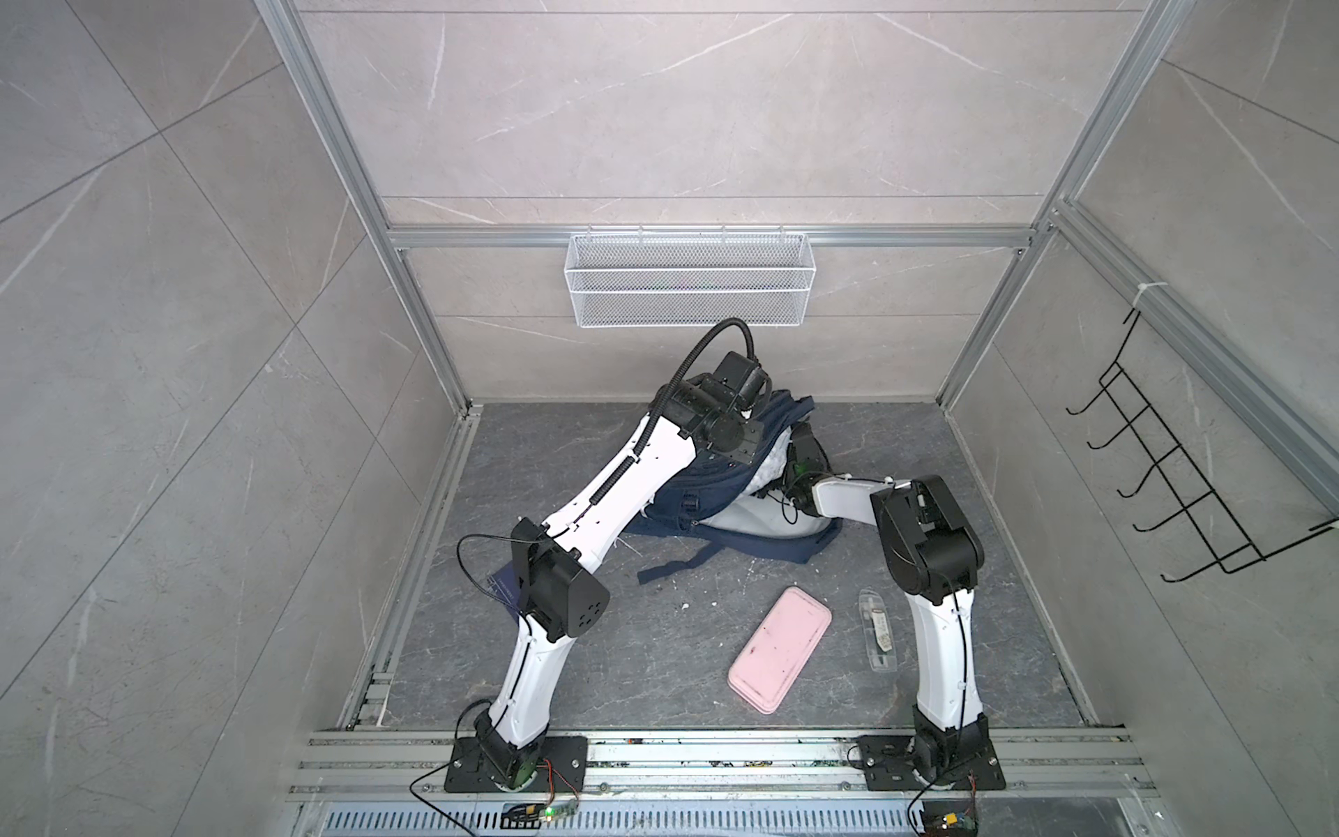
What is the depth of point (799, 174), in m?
0.865
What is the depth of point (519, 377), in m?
1.214
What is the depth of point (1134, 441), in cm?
73.8
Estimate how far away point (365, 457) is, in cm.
90.9
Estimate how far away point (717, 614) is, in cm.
90.2
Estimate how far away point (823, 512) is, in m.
0.788
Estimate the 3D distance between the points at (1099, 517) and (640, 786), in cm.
84.2
